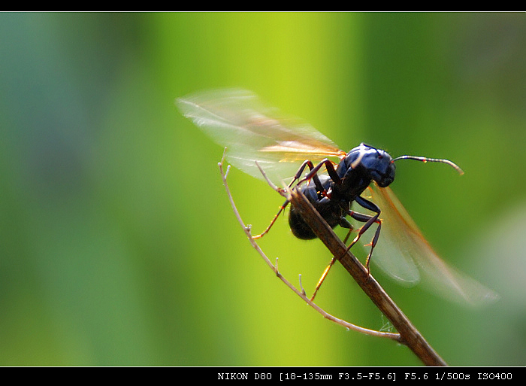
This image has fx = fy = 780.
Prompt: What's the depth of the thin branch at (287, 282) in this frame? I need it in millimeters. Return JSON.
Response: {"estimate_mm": 78}

